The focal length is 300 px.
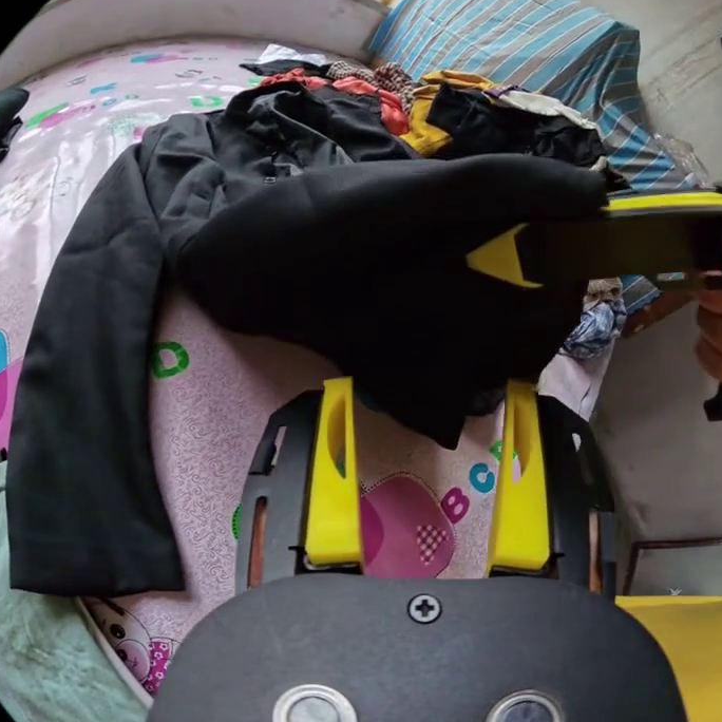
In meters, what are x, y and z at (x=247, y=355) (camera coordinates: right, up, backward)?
(-0.122, 0.007, -0.311)

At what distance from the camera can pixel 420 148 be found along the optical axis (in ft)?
2.322

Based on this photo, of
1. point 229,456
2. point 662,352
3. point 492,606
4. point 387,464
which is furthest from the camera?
point 662,352

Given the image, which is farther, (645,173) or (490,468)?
(645,173)

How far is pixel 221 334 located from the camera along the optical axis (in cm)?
31.0

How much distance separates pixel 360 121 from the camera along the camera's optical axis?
23.73 inches

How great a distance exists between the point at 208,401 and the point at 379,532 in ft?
0.714

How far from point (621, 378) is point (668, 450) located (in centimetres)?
72.4

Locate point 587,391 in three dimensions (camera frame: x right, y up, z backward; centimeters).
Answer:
(57.9, -7.0, -61.6)

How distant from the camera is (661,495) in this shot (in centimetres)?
142.1

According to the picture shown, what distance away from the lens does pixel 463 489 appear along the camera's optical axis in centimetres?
34.9

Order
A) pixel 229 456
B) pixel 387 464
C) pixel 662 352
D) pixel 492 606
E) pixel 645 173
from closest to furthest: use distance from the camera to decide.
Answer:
pixel 492 606
pixel 229 456
pixel 387 464
pixel 645 173
pixel 662 352

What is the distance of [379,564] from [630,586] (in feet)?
11.036

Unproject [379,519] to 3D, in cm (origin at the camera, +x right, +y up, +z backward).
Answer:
(1.5, -16.7, -28.6)

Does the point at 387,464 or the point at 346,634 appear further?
the point at 387,464

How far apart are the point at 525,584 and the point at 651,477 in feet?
9.213

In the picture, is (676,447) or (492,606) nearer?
(492,606)

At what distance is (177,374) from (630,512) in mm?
3172

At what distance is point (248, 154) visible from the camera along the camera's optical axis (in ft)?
1.546

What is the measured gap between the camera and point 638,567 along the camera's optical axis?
152.0 centimetres

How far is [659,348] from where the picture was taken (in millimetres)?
1285

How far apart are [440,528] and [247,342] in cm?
30.5

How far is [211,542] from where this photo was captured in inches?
8.48
